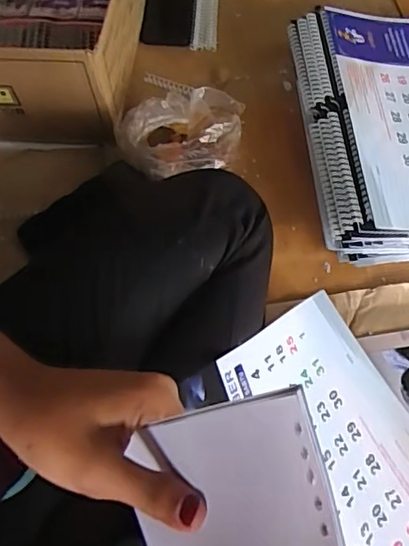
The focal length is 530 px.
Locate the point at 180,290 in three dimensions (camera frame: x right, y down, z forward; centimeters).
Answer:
(-2.0, 1.2, 49.0)

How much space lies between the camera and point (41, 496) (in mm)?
464

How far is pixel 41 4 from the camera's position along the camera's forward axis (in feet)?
2.685

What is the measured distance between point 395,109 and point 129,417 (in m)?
0.565

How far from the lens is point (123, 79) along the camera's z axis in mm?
706

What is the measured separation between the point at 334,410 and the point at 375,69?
45.9 centimetres

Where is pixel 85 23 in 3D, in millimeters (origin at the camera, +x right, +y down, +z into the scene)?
(-185, -393, 799)

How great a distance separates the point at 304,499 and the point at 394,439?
415mm

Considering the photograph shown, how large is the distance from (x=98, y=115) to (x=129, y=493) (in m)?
0.521

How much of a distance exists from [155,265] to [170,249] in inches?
0.78

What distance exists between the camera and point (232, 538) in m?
0.251

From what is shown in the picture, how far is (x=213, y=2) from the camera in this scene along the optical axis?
83.3 cm

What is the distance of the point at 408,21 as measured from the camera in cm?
75.7

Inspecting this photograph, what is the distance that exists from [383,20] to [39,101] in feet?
1.705

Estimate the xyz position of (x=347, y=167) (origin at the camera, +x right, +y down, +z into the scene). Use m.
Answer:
(0.185, -0.137, 0.648)

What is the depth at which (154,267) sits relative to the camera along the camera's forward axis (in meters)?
0.485

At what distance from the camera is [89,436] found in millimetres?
283

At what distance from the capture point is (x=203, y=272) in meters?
0.482
